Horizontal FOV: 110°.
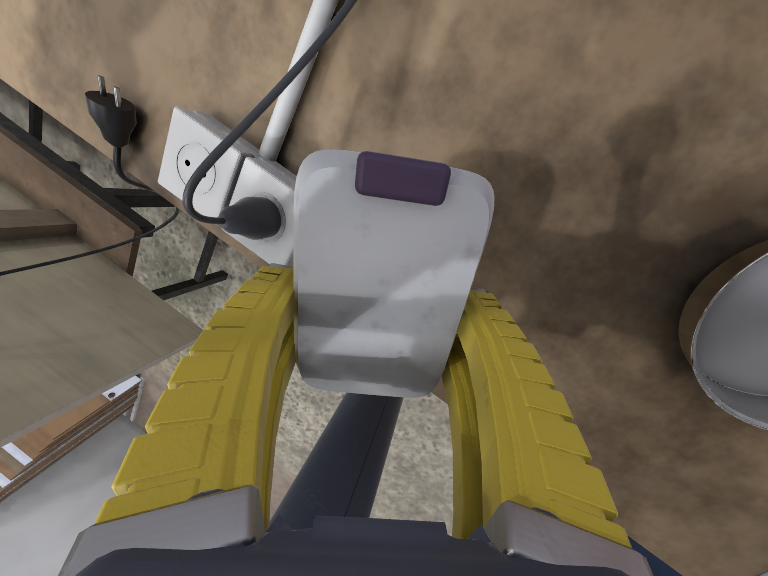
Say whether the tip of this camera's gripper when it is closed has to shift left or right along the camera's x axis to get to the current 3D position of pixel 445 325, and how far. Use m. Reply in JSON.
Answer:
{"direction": "right", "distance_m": 0.032}

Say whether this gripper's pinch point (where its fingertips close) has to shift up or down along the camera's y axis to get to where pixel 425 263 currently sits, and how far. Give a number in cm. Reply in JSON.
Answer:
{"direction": "up", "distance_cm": 2.5}

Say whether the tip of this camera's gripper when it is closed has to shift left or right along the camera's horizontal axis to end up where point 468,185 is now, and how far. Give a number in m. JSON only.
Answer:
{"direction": "right", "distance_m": 0.034}

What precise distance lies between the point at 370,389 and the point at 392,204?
0.298 ft

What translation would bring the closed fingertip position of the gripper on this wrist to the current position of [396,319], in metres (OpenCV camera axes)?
(0.010, -0.002, -0.028)

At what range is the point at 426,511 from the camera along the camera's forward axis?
62.21 inches

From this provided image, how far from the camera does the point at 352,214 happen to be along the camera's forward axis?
9.7 centimetres

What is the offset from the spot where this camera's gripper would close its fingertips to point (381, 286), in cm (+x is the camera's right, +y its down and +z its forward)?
(0.3, -1.6, -3.5)

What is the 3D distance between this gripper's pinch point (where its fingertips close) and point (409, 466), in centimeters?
168.9

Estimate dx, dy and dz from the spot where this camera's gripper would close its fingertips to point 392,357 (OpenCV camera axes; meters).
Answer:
(0.008, 0.017, -0.019)

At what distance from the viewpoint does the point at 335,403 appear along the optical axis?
4.975 ft

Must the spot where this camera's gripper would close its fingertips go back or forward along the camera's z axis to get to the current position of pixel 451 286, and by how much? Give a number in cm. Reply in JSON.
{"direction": "back", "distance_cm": 3.5}

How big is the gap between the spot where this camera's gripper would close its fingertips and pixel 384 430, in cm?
53.1

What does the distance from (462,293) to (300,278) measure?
0.218ft

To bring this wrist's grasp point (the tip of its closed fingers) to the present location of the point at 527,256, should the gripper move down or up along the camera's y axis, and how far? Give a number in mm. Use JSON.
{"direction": "up", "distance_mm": 43}

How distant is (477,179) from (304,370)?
111mm

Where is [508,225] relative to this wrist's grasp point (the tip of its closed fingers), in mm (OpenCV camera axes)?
(112, -69, 87)

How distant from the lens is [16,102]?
147.3 centimetres

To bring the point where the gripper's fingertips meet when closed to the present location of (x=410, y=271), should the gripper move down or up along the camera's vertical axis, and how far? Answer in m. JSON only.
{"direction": "up", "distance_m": 0.022}

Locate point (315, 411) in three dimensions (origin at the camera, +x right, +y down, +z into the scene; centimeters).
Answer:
(-39.9, 71.9, 157.4)
